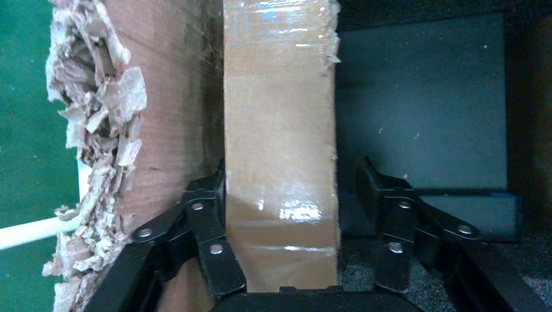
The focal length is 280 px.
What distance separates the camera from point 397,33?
0.926 feet

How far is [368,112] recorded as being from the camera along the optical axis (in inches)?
11.69

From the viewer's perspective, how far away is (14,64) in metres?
0.347

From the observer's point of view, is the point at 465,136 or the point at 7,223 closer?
the point at 465,136

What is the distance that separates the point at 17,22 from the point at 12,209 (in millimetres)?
240

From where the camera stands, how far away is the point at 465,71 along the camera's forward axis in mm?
271

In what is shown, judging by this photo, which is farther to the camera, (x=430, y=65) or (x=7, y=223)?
(x=7, y=223)

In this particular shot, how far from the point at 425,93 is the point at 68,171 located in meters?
0.420

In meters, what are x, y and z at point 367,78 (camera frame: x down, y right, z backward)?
(-0.084, 0.095, -0.295)

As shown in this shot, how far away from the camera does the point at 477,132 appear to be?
0.271m

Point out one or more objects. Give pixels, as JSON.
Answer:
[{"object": "box", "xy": [280, 130]}]

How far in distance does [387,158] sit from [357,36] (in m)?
0.131

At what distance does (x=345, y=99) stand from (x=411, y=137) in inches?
3.05

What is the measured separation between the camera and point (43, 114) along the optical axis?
0.346 metres

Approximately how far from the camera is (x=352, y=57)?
296 mm

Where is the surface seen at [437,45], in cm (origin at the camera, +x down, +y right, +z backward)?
(-11.2, 15.7, -27.5)

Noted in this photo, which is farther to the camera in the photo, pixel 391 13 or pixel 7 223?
pixel 7 223

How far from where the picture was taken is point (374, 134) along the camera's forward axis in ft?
0.972
